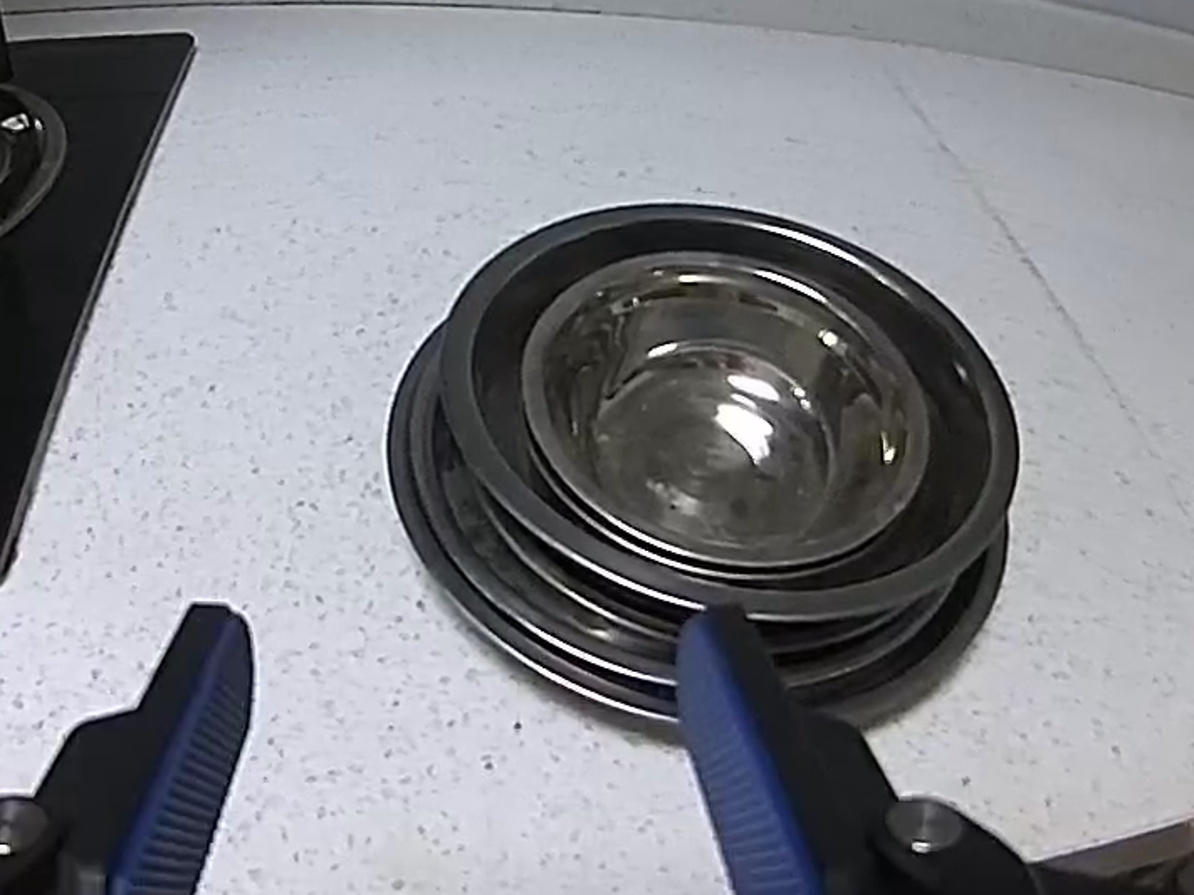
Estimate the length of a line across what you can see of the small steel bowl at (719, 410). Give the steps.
Real size: about 12.7 cm
Edge pixels: (520, 368), (925, 458)
Size in pixels = sqrt((925 - 520)^2 + (458 - 368)^2) = 415 px
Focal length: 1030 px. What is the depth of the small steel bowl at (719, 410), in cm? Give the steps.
Depth = focal length * real size / size in pixels = 1030 * 12.7 / 415 = 31.5 cm
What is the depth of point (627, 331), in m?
0.34
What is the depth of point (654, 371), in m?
0.35
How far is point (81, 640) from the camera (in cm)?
27.7
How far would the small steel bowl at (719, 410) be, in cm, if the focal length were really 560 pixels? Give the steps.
Depth = focal length * real size / size in pixels = 560 * 12.7 / 415 = 17.1 cm
